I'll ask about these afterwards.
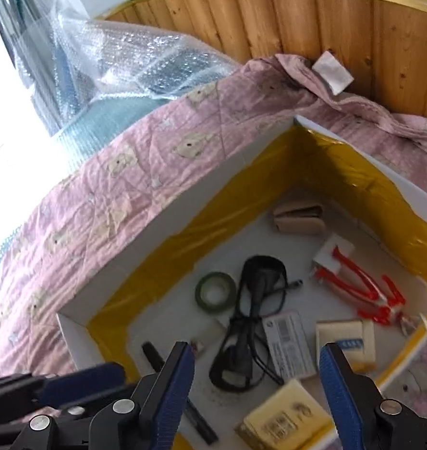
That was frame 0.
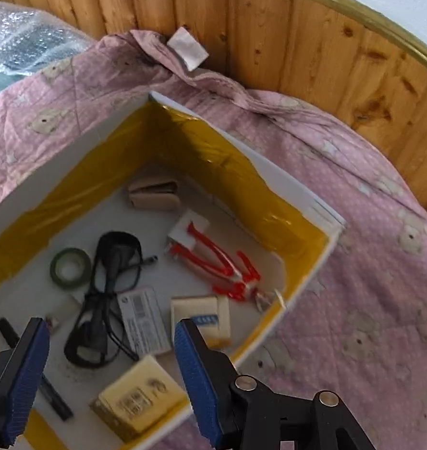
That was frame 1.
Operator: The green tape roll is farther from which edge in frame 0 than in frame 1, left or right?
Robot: Left.
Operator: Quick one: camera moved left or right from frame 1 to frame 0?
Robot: Left.
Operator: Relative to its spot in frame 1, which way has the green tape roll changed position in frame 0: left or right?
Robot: Right.
